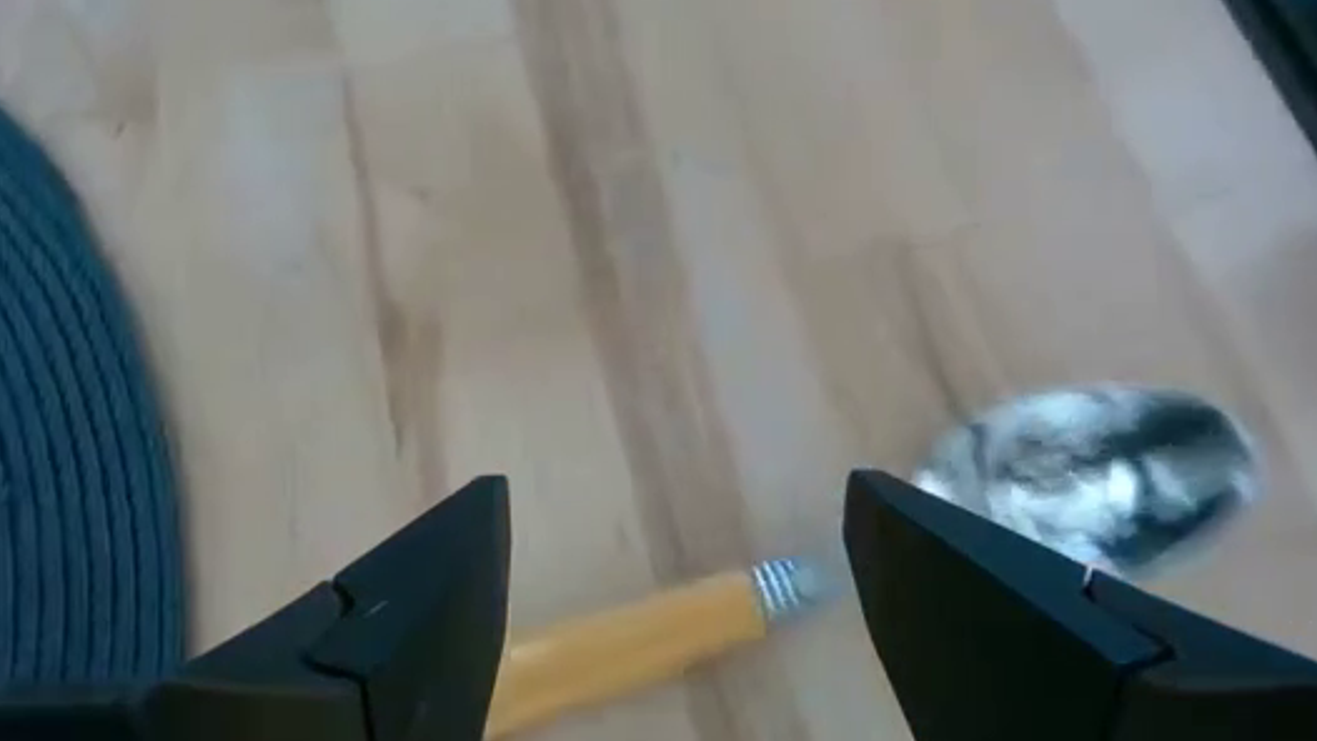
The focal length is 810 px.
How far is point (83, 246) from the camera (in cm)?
17.2
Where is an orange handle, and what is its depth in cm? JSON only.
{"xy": [617, 652], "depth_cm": 13.9}
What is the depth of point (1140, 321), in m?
0.168
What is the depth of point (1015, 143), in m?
0.183
